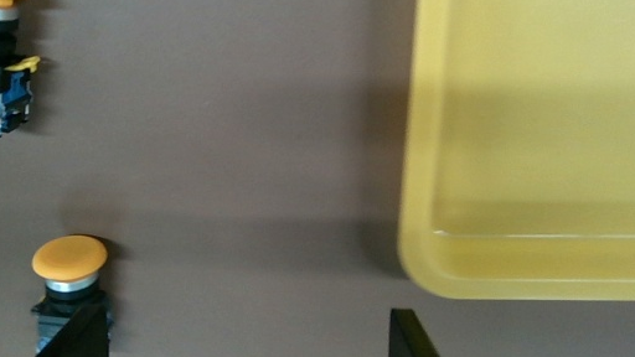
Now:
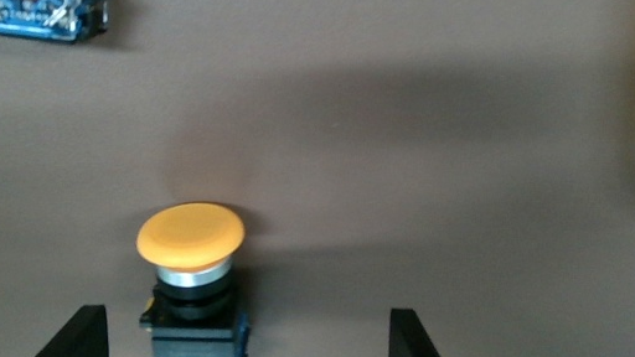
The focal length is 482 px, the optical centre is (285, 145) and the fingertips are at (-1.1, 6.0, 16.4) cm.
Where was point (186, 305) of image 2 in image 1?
[62, 303]
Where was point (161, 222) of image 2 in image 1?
[49, 249]
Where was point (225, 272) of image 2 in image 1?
[90, 283]
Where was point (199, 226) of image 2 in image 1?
[75, 252]
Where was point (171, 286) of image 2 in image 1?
[53, 291]
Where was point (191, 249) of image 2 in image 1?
[66, 268]
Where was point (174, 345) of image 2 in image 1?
[52, 328]
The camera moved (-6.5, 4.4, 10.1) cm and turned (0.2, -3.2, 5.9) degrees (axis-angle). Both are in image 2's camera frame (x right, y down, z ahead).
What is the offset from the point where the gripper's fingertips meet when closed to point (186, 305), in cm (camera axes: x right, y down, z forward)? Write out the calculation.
Match in image 1: (62, 303)
Lens distortion: small
Without the rotation = (62, 303) rotated by (-0.2, 3.2, -5.9) degrees = (111, 321)
Shift in x = 111 - 186 = -75 px
Pixels from centre = 111 - 285 = -174 px
Depth = (focal length * move right - pixels from centre * move ahead) / shift = (482 * (-6.5) - (-174) * 10.1) / (-75) = (-3133 - (-1757.4)) / (-75) = -1375.6 / (-75) = 18.3 cm
Right of the camera = (x - centre x) * depth / focal length = (186 - 285) * 18.3 / 482 = -3.8 cm
Down from the camera = (y - centre y) * depth / focal length = (305 - 145) * 18.3 / 482 = 6.1 cm
Offset = (right, down, depth) - fingertips = (-3.8, 6.1, 18.3) - (-1.1, 6.0, 16.4) = (-2.7, 0.1, 1.9) cm
Would the fingertips close on that exact spot? no
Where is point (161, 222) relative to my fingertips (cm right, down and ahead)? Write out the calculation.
Match in image 1: (49, 249)
Lens distortion: small
Without the rotation = (49, 249) rotated by (-0.2, 3.2, -5.9) degrees = (93, 270)
Shift in x = 93 - 161 = -68 px
Pixels from centre = 93 - 285 = -192 px
Depth = (focal length * move right - pixels from centre * move ahead) / shift = (482 * (-6.5) - (-192) * 10.1) / (-68) = (-3133 - (-1939.2)) / (-68) = -1193.8 / (-68) = 17.6 cm
Right of the camera = (x - centre x) * depth / focal length = (161 - 285) * 17.6 / 482 = -4.5 cm
Down from the camera = (y - centre y) * depth / focal length = (222 - 145) * 17.6 / 482 = 2.8 cm
Offset = (right, down, depth) - fingertips = (-4.5, 2.8, 17.6) - (-1.1, 6.0, 16.4) = (-3.4, -3.2, 1.2) cm
Would the fingertips close on that exact spot? no
